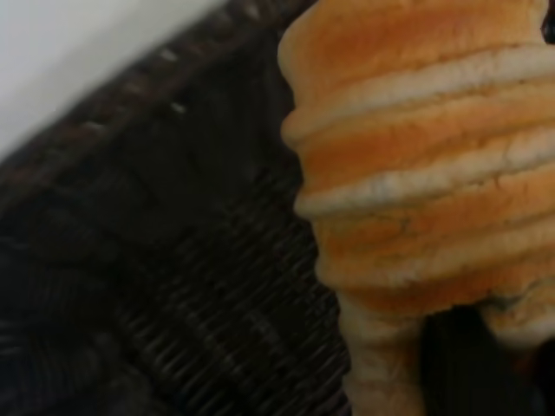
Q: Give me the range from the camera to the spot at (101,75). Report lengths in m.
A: 0.266 m
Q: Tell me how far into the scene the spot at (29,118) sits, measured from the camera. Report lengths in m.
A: 0.260 m
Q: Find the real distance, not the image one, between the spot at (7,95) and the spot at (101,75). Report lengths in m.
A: 0.045 m
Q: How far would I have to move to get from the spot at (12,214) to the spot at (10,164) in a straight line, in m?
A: 0.024 m
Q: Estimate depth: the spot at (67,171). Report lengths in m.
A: 0.259 m
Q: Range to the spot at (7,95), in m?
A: 0.260 m
